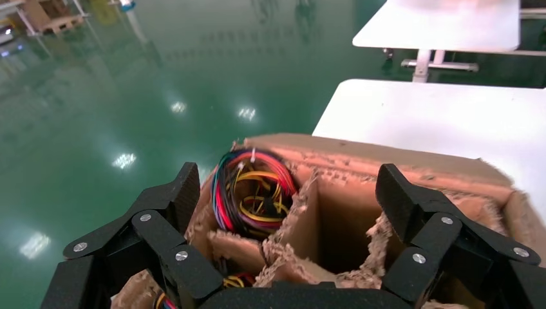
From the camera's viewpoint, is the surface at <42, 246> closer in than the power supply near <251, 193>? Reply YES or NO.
NO.
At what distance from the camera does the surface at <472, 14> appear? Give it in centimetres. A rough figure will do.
118 centimetres.
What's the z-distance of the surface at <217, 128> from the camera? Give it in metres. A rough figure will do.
2.11 metres.
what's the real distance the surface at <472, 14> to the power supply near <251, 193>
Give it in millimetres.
1387 millimetres.
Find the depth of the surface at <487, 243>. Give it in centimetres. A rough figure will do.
10 centimetres.
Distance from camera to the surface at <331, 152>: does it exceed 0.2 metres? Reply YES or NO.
YES.
